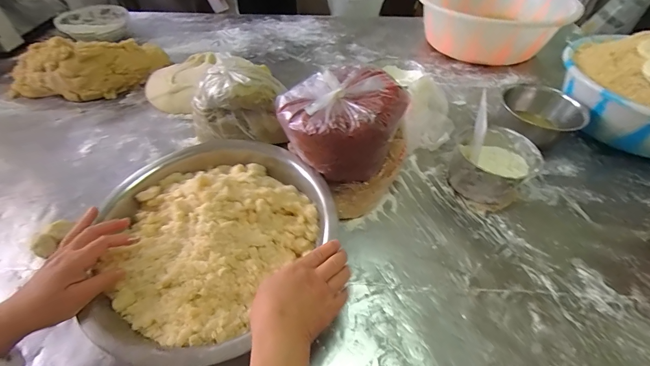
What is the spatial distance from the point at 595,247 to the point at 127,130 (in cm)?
103.3

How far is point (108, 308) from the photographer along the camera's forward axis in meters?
0.395

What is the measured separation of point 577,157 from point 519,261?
359mm

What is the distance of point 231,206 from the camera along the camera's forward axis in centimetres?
46.8

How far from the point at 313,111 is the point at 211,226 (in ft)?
0.775

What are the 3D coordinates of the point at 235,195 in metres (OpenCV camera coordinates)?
(-0.146, 0.021, 0.491)

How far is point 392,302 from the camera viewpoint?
476 mm

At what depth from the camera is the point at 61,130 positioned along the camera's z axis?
759 millimetres

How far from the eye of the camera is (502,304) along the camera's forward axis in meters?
0.474

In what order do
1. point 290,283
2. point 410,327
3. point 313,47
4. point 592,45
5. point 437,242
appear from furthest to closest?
1. point 313,47
2. point 592,45
3. point 437,242
4. point 410,327
5. point 290,283

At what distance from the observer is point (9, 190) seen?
2.023 feet

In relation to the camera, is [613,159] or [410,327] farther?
[613,159]

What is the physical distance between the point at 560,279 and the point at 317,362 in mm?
419

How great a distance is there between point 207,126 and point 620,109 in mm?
887

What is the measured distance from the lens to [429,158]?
2.248 ft

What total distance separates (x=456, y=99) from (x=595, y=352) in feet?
2.035

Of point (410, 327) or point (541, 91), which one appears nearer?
point (410, 327)

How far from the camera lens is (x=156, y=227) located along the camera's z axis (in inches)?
18.98

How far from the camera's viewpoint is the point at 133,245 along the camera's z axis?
0.447 meters

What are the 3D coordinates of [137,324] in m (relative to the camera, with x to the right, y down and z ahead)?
(-0.238, 0.180, 0.383)

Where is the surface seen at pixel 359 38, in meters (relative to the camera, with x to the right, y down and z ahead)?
(0.129, -0.549, 1.147)

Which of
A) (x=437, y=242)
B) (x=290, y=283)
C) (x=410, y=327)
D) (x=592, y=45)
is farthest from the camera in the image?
(x=592, y=45)

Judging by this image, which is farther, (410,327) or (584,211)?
(584,211)
